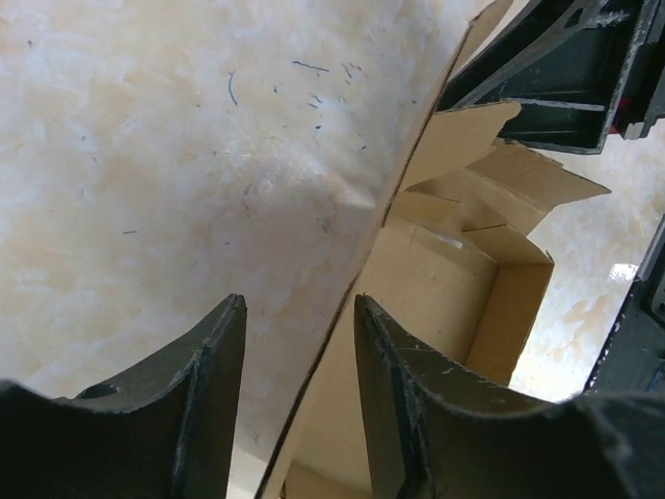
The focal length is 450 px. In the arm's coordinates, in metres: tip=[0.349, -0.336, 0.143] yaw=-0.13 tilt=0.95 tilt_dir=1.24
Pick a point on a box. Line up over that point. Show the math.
Box: pixel (455, 272)
Where the gripper would land: (240, 291)
Gap right in the image ≈ 0.154 m
Gap up in the image ≈ 0.012 m
Image right, in the arm's axes = (cos(yaw), sin(yaw)) = (cos(-0.13), sin(-0.13)) = (0.992, -0.130)
Image up, in the arm's axes = (-sin(yaw), cos(yaw)) = (0.130, 0.992)
Move = gap right · image right + gap up · image up = 0.154 · (0.992, -0.130) + 0.012 · (0.130, 0.992) = (0.154, -0.008) m
Target = tip + move = (0.349, -0.336) + (0.154, -0.008) = (0.503, -0.344) m
Distance to move = √(0.154² + (-0.008)²) = 0.154 m
Lined up before moving (within 0.02 m)? 0.154 ≥ 0.02, so no
